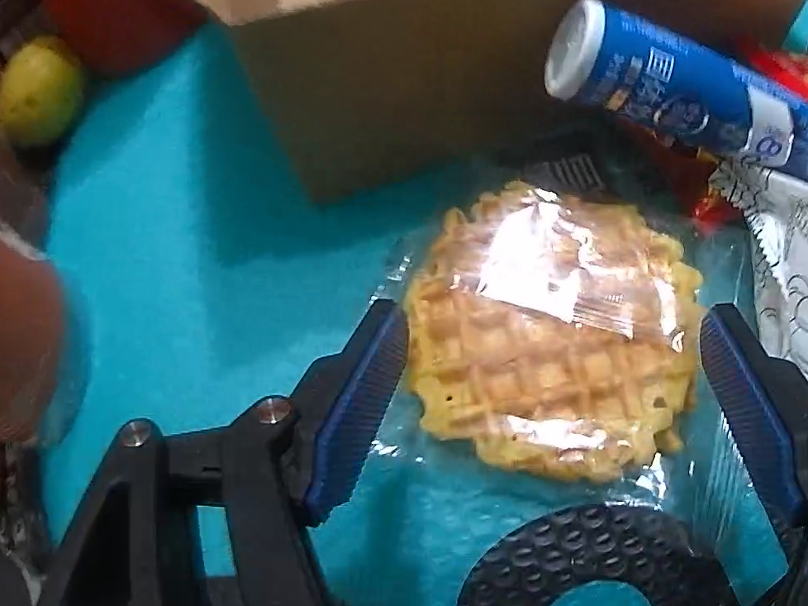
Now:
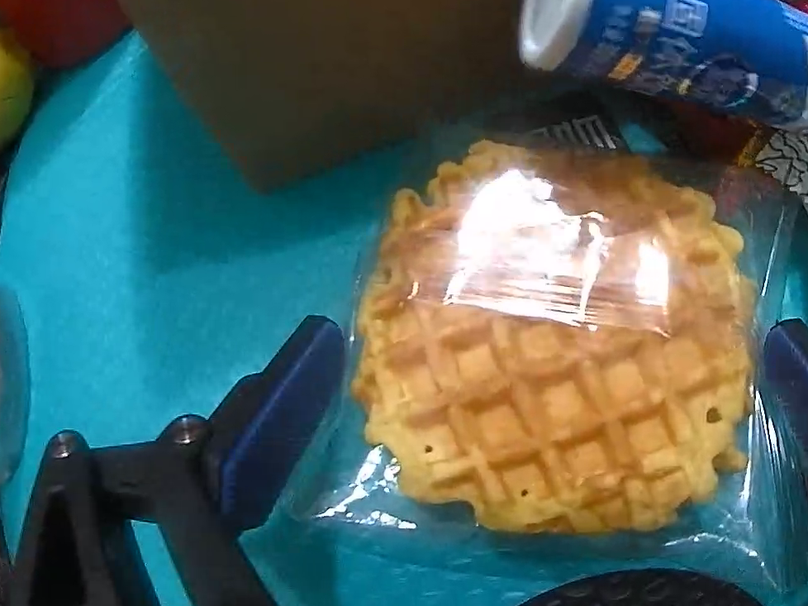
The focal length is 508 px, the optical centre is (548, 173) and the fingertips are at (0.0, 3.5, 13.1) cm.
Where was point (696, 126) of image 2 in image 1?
[669, 156]
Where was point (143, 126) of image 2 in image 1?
[202, 137]
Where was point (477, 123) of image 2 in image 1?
[503, 152]
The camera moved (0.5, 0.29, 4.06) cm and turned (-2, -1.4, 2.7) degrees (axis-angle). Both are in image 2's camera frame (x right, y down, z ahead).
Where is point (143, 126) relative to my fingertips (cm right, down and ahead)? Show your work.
Match in image 1: (202, 137)
Lens distortion: too large to triangulate
Depth ~ 14.2 cm
Right of the camera ~ -14.9 cm
Down from the camera ~ -1.7 cm
Offset = (right, down, depth) - fingertips = (-14.9, -1.7, 14.2) - (0.0, 3.5, 13.1) = (-14.9, -5.2, 1.1) cm
Between the fingers? no
